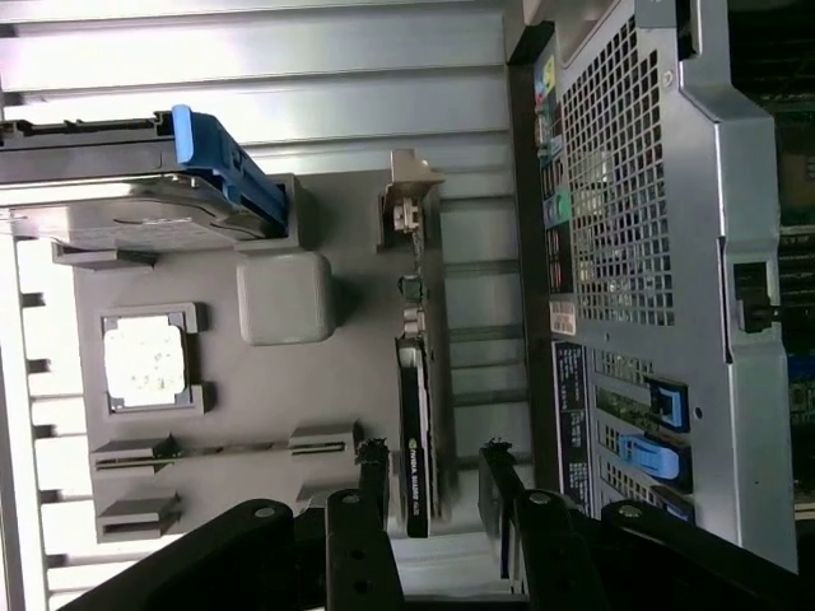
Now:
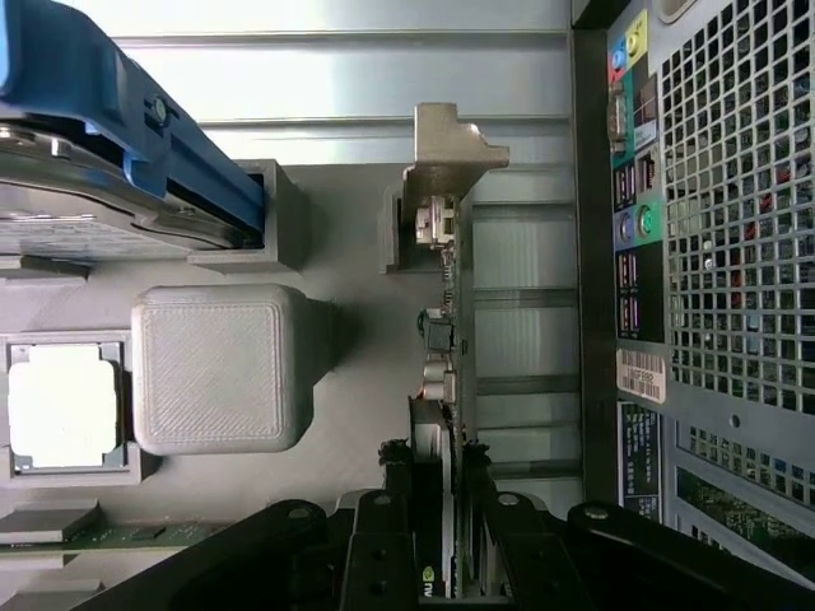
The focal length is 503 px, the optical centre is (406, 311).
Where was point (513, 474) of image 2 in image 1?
[480, 401]
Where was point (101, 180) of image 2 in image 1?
[207, 197]
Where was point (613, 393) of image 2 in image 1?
[548, 335]
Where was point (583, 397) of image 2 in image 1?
[527, 340]
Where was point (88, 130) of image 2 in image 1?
[214, 173]
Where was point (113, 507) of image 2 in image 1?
[182, 436]
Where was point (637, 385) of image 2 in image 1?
[561, 325]
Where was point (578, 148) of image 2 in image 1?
[515, 153]
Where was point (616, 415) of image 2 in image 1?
[552, 351]
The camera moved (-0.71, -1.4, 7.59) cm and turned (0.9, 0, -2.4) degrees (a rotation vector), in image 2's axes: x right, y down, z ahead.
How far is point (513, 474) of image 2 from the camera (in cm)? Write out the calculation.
Match in image 1: (480, 401)
Lens distortion: small
Without the rotation = (480, 401) rotated by (-0.9, 0, 2.4) degrees = (476, 412)
Parallax in y = 412 - 474 = -62 px
Pixels from centre = 412 - 311 = 101 px
Depth = (focal length * move down - pixels from centre * move ahead) / parallax = (503 * (-1.4) - 101 * 7.59) / (-62) = (-704.2 - 766.59) / (-62) = -1470.79 / (-62) = 23.7 cm
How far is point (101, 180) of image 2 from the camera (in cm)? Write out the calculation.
Match in image 1: (207, 197)
Lens distortion: small
Without the rotation = (207, 197) rotated by (-0.9, 0, 2.4) degrees = (212, 197)
Parallax in x = 212 - 101 = 111 px
Pixels from centre = 212 - 406 = -194 px
Depth = (focal length * move right - pixels from centre * move ahead) / parallax = (503 * (-0.71) - (-194) * 7.59) / 111 = (-357.13 - (-1472.46)) / 111 = 1115.33 / 111 = 10.0 cm
